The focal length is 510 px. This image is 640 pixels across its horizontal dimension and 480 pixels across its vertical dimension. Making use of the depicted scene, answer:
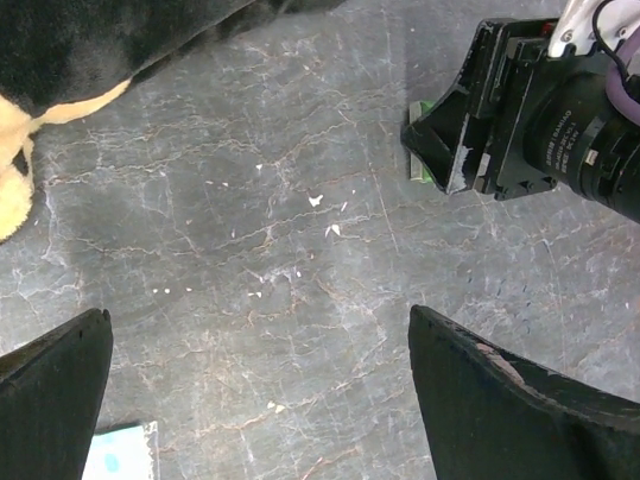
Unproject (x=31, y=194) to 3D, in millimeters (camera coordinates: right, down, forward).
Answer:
(-150, -24, 252)

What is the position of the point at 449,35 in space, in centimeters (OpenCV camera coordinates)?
(9.9, -15.9, 41.6)

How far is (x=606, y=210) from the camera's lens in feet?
1.615

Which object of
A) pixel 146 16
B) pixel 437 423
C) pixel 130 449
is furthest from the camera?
pixel 130 449

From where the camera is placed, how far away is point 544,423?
80 millimetres

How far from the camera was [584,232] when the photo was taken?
479mm

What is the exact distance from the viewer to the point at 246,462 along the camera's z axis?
330 millimetres

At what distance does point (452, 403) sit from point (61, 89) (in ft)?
0.611

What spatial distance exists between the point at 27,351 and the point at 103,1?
0.157m

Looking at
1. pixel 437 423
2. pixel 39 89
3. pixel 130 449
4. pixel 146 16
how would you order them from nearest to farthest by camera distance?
pixel 437 423, pixel 39 89, pixel 146 16, pixel 130 449

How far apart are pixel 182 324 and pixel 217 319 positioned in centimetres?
2.3

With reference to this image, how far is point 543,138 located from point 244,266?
0.187 meters

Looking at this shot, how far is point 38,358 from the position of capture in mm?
97

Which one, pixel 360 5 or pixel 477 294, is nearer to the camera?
pixel 360 5

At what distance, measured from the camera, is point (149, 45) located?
24.3cm

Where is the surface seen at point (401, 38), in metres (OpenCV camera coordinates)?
(0.060, -0.150, 0.395)

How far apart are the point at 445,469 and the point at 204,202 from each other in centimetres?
23.9

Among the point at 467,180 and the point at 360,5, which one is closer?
the point at 467,180

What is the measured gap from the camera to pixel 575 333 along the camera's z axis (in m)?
0.471

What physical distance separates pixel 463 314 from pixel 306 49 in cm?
23.2

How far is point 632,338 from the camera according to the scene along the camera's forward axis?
505 mm

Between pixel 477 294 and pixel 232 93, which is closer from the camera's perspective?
pixel 232 93

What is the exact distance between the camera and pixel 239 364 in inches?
12.99
